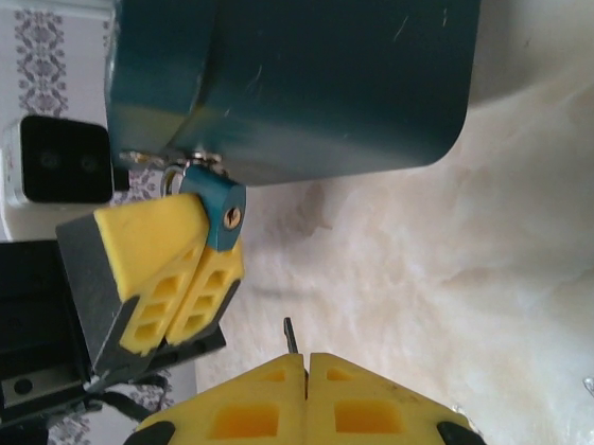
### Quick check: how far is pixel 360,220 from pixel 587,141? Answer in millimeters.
approximately 102 millimeters

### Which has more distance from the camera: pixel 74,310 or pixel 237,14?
pixel 74,310

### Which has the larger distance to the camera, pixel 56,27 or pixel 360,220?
pixel 56,27

